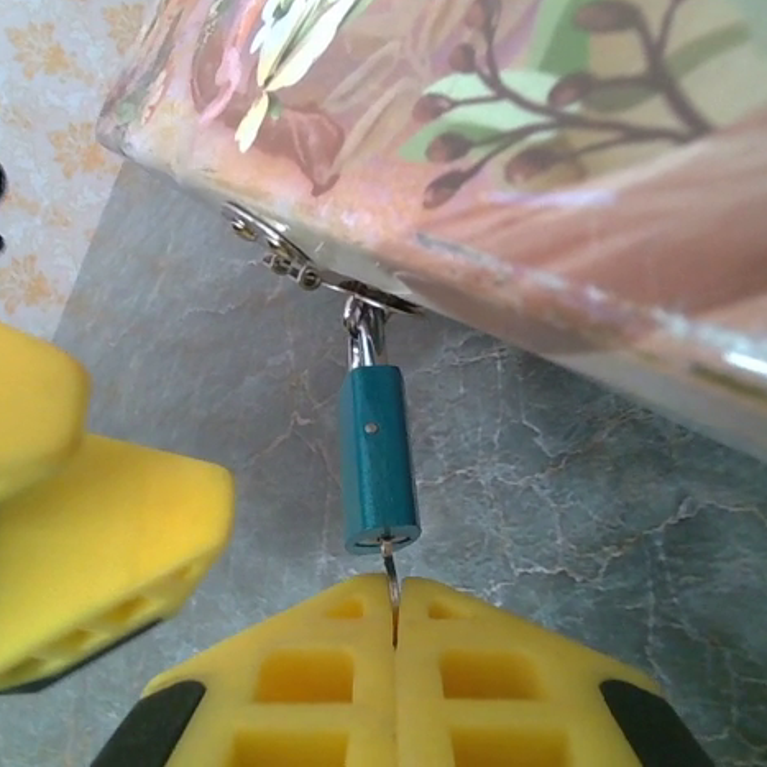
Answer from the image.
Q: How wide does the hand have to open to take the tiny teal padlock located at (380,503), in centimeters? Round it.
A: 1 centimeter or so.
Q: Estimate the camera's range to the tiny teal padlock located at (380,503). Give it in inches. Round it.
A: Roughly 3 inches from the viewpoint.
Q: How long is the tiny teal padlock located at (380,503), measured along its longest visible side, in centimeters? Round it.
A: Maybe 4 centimeters.
